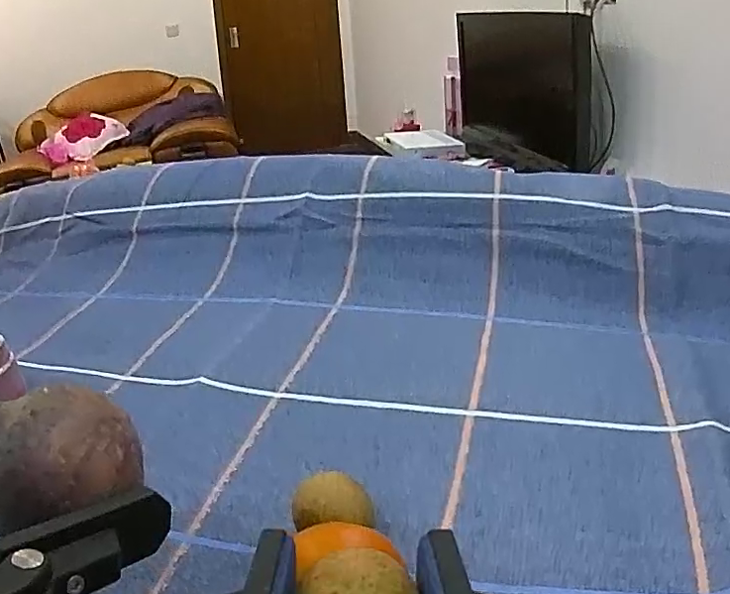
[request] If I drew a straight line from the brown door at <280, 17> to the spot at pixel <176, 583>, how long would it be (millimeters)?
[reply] 4485 millimeters
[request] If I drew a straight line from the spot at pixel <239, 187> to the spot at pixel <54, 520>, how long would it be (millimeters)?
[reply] 347 millimeters
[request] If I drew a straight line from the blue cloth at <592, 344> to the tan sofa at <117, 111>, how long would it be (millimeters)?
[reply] 3894 millimeters
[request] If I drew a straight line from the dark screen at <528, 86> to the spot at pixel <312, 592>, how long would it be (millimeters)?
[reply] 1799 millimeters
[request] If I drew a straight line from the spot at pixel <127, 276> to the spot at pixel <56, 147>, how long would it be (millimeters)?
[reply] 3317 millimeters
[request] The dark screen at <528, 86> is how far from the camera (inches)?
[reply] 66.5 inches
